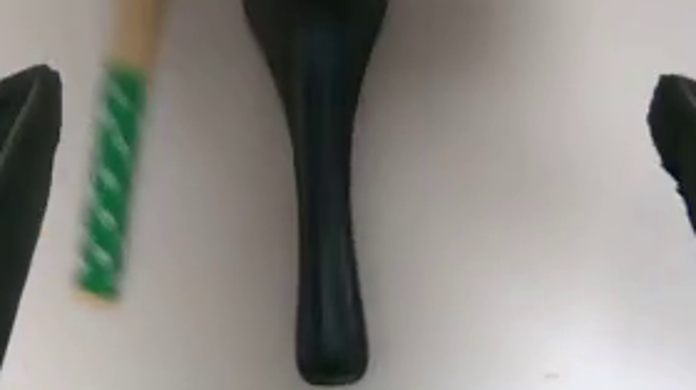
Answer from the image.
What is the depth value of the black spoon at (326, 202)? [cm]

24 cm

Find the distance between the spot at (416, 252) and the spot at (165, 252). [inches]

3 in

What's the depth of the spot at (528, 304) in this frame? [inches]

10 in

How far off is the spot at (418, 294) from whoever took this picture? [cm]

26 cm

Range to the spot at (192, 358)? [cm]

26 cm

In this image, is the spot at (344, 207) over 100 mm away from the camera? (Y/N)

Y

